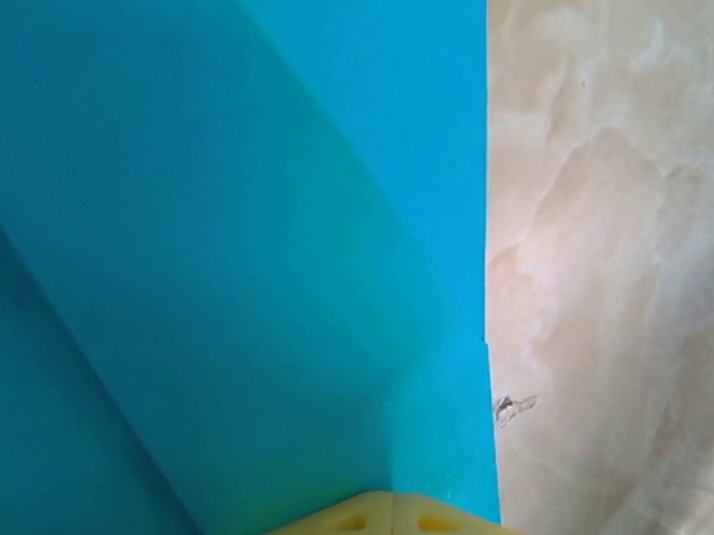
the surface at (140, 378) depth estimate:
64 millimetres.
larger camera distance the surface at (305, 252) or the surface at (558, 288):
The surface at (558, 288).
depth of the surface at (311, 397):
78 millimetres.
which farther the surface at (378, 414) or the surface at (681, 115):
The surface at (681, 115).
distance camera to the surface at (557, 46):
96 millimetres.
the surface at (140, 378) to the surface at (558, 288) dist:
77 millimetres.
